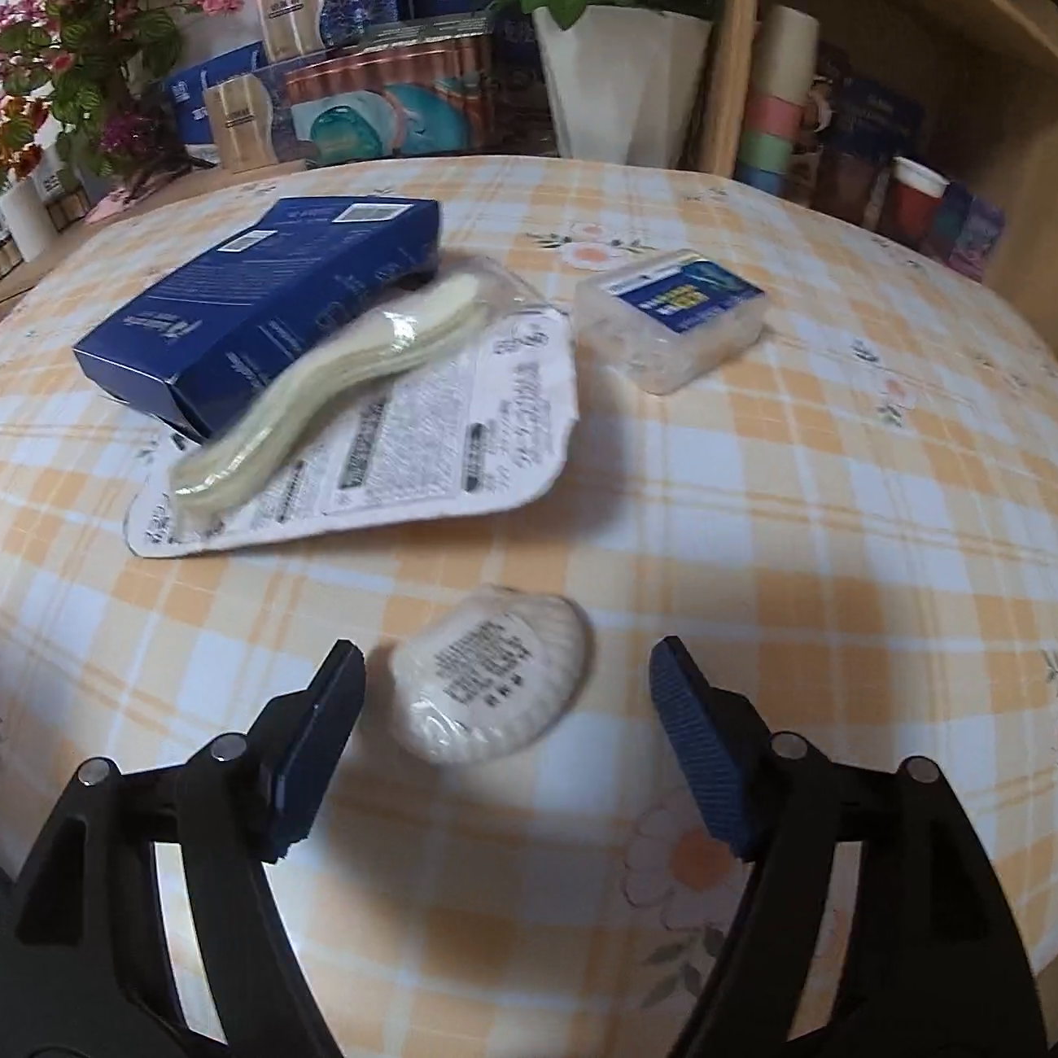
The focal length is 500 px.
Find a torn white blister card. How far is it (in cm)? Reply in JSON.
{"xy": [426, 439], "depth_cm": 12.3}
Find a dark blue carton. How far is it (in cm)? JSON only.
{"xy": [263, 300], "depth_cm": 14.5}
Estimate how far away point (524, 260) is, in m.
0.242
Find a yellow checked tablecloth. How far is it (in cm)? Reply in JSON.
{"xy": [833, 530], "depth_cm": 14.7}
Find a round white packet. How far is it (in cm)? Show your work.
Location: (492, 675)
Edges: (447, 614), (535, 740)
Size in pixels = sqrt((535 - 447)**2 + (740 - 614)**2) = 154 px
True size ~ 3.7 cm
Distance = focal length * true size / size in pixels = 500 * 3.7 / 154 = 12.0 cm
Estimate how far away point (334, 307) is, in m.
0.156
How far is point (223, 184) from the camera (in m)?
0.519
